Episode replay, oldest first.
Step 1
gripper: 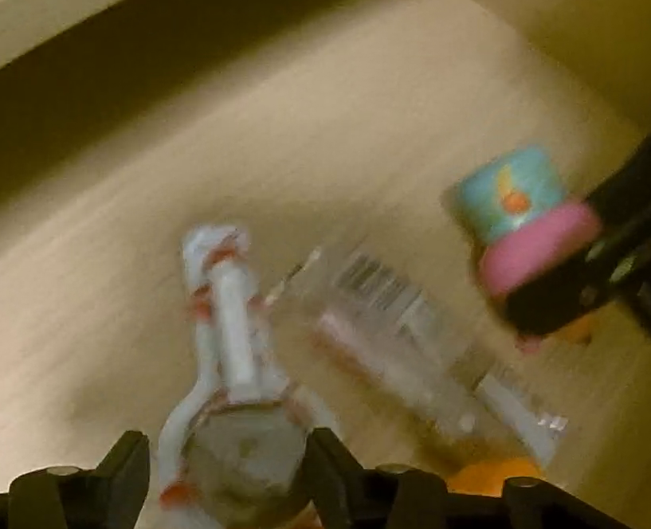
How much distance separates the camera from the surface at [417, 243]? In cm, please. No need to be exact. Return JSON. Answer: {"value_cm": 23}
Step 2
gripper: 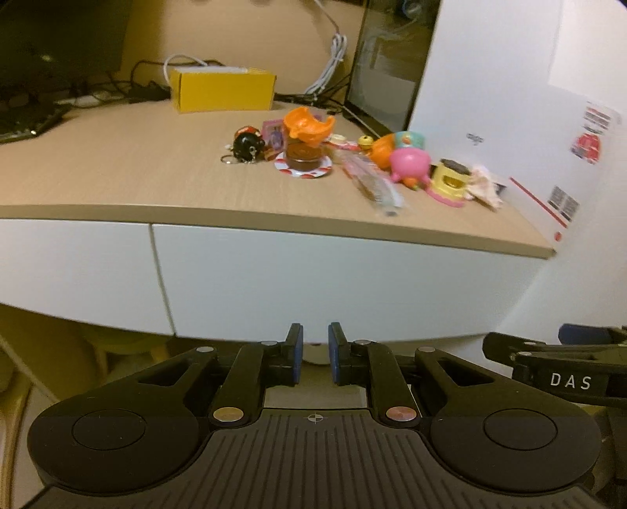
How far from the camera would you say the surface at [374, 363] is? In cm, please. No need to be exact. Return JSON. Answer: {"value_cm": 9}
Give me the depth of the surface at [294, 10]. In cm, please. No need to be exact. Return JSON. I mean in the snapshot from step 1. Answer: {"value_cm": 28}
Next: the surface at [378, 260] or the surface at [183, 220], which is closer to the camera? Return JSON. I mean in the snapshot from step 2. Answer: {"value": "surface at [183, 220]"}
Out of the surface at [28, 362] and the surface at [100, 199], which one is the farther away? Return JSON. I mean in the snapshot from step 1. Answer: {"value": "surface at [100, 199]"}
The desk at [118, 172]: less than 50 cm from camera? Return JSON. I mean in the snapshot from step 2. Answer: {"value": true}
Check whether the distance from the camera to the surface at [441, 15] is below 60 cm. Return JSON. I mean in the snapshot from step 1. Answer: {"value": true}
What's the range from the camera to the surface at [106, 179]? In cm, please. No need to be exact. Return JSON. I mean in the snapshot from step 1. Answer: {"value_cm": 22}
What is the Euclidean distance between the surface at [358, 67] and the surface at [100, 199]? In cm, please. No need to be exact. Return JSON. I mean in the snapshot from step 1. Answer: {"value_cm": 13}
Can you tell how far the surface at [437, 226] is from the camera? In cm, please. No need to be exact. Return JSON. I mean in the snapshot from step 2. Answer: {"value_cm": 26}
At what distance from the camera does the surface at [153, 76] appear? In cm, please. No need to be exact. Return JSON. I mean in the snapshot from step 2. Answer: {"value_cm": 54}
